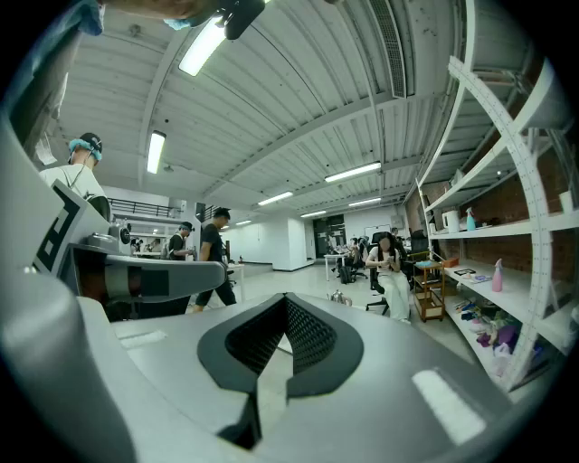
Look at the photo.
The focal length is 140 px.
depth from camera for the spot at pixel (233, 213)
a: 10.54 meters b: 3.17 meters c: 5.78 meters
c
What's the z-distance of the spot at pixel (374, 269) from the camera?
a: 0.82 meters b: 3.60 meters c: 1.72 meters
c
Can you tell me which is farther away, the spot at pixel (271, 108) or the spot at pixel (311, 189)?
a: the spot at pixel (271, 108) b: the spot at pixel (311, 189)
b
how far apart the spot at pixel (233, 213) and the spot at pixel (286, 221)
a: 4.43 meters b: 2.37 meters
b
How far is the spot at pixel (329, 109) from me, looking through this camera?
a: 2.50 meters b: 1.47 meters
b
